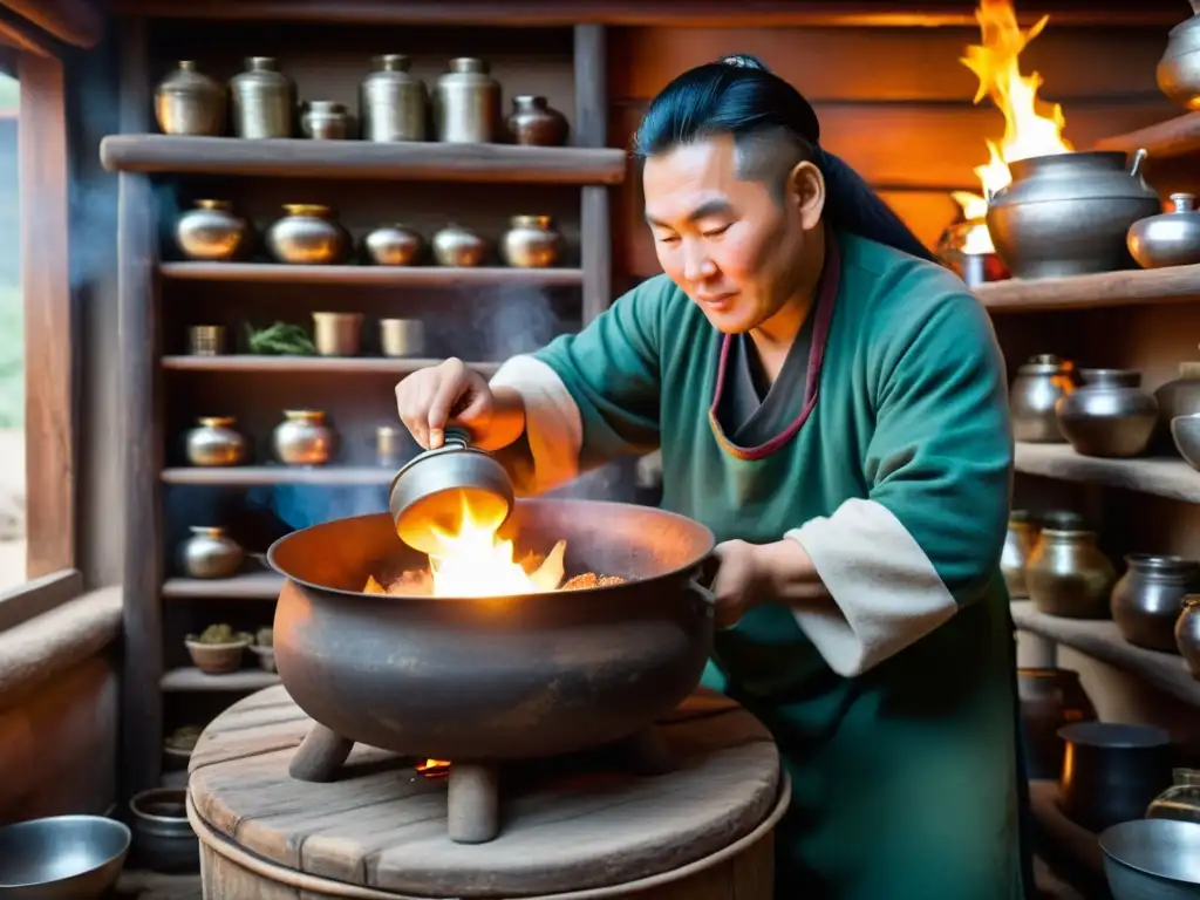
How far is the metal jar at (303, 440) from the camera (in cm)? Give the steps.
Endpoints: (272, 437), (333, 437)
True size: about 19.8 cm
Size in the image = 333 - 272 = 61 px
Focal length: about 1150 px
Distance = focal length * true size / size in the image = 1150 * 19.8 / 61 = 373.3 cm
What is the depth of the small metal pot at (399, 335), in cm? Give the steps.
Endpoints: (380, 338), (425, 338)
True size: about 14.6 cm
Size in the image = 425 - 380 = 45 px
Distance = focal length * true size / size in the image = 1150 * 14.6 / 45 = 373.1 cm
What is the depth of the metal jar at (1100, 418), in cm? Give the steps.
Endpoints: (1055, 412), (1158, 412)
True size: about 26.7 cm
Size in the image = 1158 - 1055 = 103 px
Distance = focal length * true size / size in the image = 1150 * 26.7 / 103 = 298.1 cm
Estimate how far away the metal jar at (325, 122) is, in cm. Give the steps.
Endpoints: (300, 120), (350, 120)
True size: about 15.9 cm
Size in the image = 350 - 300 = 50 px
Distance = focal length * true size / size in the image = 1150 * 15.9 / 50 = 365.7 cm
